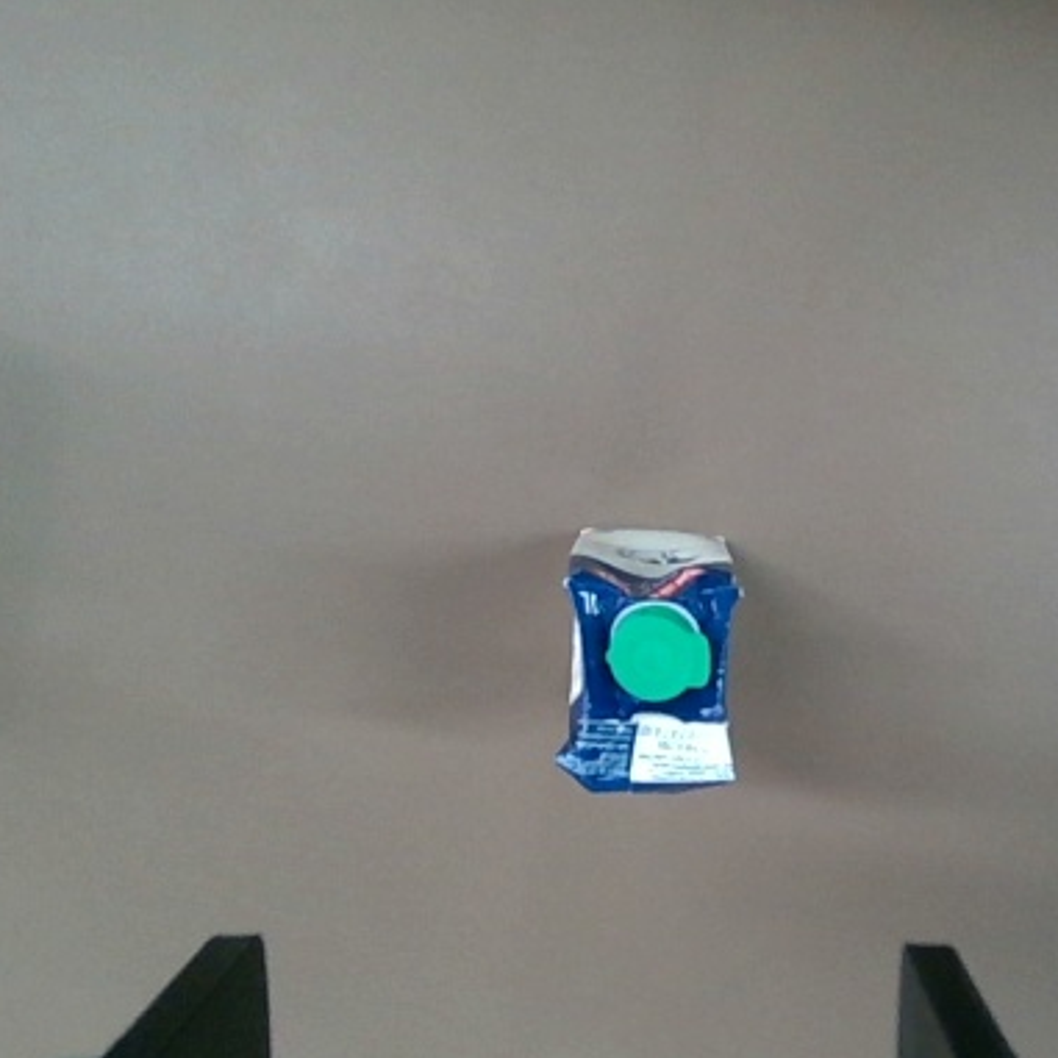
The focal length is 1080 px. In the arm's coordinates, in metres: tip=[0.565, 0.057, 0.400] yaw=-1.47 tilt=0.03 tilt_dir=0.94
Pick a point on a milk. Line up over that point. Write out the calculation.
Milk: pixel (653, 701)
Spot straight below the gripper: (640, 695)
Gap right in the image ≈ 0.005 m
Gap up in the image ≈ -0.002 m
Image right, in the arm's axes = (cos(yaw), sin(yaw)) = (cos(-1.47), sin(-1.47)) = (0.101, -0.995)
Image up, in the arm's axes = (-sin(yaw), cos(yaw)) = (0.995, 0.101)
Move = gap right × image right + gap up × image up = 0.005 × (0.101, -0.995) + (-0.002) × (0.995, 0.101) = (-0.001, -0.005) m
New position = tip + move = (0.565, 0.057) + (-0.001, -0.005) = (0.564, 0.052) m
Length of the move = √((-0.001)² + (-0.005)²) = 0.005 m
Lined up to begin with (within 0.02 m)? 0.005 < 0.02, so yes
